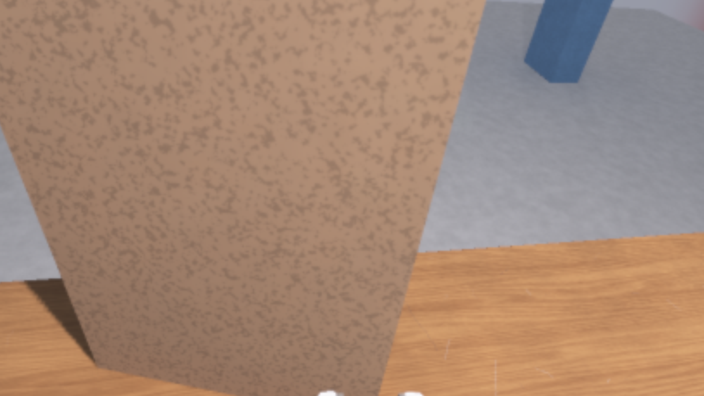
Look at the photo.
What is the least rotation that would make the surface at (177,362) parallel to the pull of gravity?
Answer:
0 deg
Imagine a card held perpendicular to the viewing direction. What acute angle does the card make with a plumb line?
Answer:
38 deg
